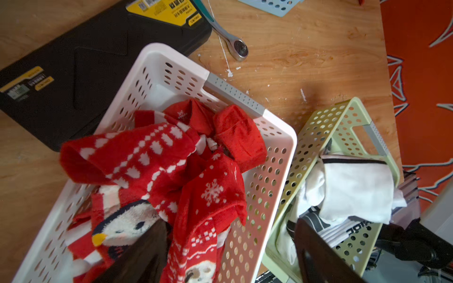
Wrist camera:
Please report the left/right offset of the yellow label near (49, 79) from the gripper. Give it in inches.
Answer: For the yellow label near (49, 79): 7.5in left.
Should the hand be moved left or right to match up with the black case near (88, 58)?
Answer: Left, I think.
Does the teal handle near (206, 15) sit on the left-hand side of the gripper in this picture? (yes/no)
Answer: yes
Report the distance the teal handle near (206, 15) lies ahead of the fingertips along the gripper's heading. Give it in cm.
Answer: 24.5cm forward.
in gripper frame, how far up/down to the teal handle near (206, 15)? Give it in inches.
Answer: Move the gripper 5.4in up.
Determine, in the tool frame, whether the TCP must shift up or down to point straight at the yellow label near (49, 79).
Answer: It's up.
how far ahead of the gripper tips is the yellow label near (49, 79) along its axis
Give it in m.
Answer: Approximately 0.113m.
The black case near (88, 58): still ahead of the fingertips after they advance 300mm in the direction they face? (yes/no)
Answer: no
